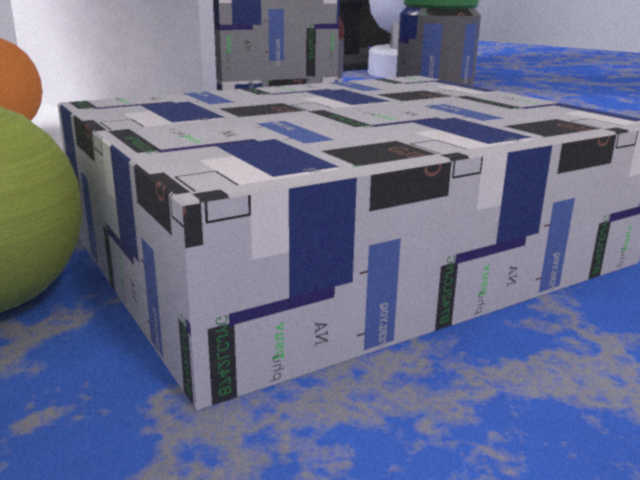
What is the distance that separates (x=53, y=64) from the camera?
1.665ft

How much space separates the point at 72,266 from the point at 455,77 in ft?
1.056

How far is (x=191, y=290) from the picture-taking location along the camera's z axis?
15.9 centimetres

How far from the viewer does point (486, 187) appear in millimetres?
203

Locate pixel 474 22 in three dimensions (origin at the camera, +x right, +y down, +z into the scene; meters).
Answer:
(0.113, -0.160, 0.464)

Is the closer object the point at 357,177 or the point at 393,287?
the point at 357,177

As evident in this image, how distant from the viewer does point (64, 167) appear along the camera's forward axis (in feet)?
0.697

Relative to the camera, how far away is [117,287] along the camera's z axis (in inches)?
9.13

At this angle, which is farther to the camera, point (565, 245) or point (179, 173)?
point (565, 245)

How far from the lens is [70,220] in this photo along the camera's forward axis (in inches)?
8.34

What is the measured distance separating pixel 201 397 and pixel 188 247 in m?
0.044

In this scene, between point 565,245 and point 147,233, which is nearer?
point 147,233

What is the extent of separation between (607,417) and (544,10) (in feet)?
9.867

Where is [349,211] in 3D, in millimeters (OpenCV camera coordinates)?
(8, -8, 177)

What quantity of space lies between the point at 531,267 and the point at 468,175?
2.14 inches

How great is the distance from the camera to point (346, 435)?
165 millimetres

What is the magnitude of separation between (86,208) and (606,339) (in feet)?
0.659

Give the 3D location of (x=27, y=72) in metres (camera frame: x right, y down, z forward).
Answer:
(-0.188, -0.108, 0.406)

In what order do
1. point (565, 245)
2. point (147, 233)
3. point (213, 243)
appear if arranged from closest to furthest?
point (213, 243) → point (147, 233) → point (565, 245)

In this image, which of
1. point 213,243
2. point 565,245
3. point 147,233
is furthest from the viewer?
point 565,245

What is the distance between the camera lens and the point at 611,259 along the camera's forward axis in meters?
0.257

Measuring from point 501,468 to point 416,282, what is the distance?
0.064m

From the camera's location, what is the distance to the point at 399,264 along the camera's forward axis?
19.4cm
